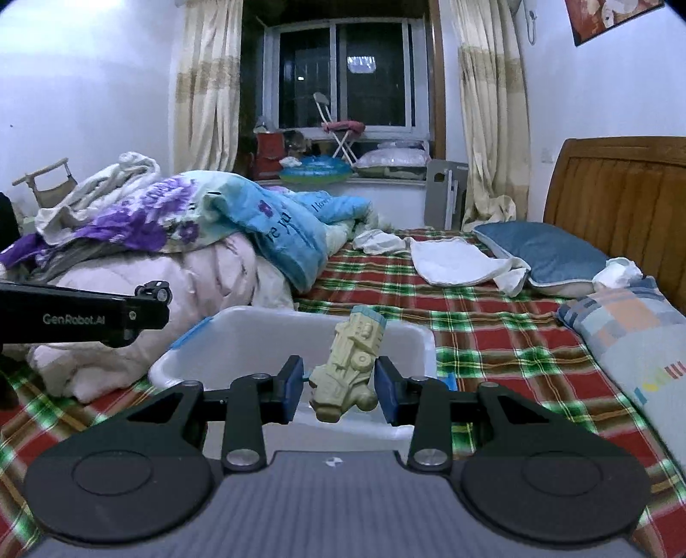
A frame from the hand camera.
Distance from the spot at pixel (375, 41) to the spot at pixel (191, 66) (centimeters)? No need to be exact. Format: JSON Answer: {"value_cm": 154}
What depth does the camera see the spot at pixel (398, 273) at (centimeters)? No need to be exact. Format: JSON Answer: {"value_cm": 95}
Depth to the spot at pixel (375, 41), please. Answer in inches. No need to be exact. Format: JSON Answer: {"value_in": 85}
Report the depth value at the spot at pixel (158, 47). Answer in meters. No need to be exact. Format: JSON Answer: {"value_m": 1.61}
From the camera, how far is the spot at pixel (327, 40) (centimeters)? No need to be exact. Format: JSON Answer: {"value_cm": 221}
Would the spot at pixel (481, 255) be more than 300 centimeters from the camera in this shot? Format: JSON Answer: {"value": false}
